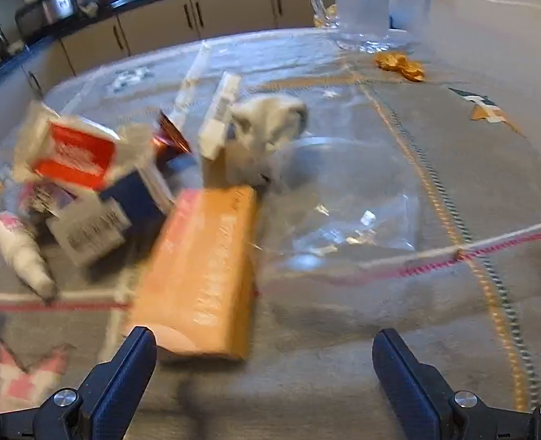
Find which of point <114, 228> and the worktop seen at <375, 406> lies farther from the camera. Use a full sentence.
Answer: In this photo, of point <114, 228> and the worktop seen at <375, 406>, the more distant one is point <114, 228>.
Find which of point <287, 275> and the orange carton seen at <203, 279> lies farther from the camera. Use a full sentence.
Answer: In this photo, of point <287, 275> and the orange carton seen at <203, 279>, the more distant one is point <287, 275>.
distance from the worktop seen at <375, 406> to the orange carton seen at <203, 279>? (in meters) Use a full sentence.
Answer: As the crow flies, the worktop seen at <375, 406> to the orange carton seen at <203, 279> is 0.098 meters.
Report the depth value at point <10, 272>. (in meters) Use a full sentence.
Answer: In camera coordinates, point <10, 272> has a depth of 0.201 meters.
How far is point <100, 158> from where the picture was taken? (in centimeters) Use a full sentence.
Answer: Point <100, 158> sits 20.7 centimeters from the camera.
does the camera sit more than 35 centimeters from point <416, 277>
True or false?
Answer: False
